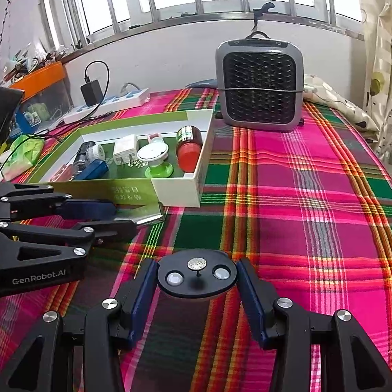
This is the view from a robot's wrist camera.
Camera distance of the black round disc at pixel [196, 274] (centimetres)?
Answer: approx. 10.5 cm
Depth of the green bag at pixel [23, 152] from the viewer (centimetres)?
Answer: approx. 32.0 cm
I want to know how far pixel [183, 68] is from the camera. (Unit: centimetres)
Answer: approx. 56.8 cm
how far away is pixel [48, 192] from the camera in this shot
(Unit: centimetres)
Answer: approx. 15.9 cm
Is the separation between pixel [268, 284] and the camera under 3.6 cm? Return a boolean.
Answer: false
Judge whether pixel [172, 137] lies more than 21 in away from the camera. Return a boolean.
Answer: false
